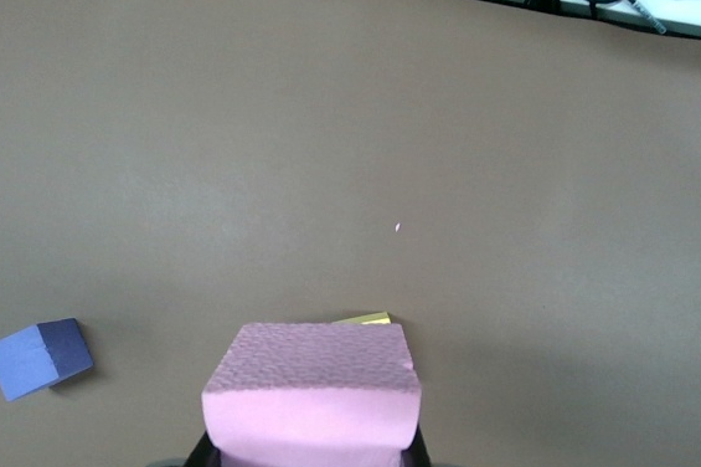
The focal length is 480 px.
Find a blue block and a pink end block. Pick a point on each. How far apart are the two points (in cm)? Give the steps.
Blue block: at (40, 355), depth ~ 46.9 cm
Pink end block: at (310, 405), depth ~ 12.9 cm
Offset across the image ~ 29.6 cm
Depth offset = 46.9 - 12.9 = 34.0 cm
Straight-line distance = sqrt(offset across the image**2 + depth offset**2) = sqrt(29.6**2 + 34.0**2) = 45.1 cm
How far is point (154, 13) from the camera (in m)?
0.526
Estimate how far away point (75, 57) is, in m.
0.530
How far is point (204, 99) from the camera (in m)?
0.523
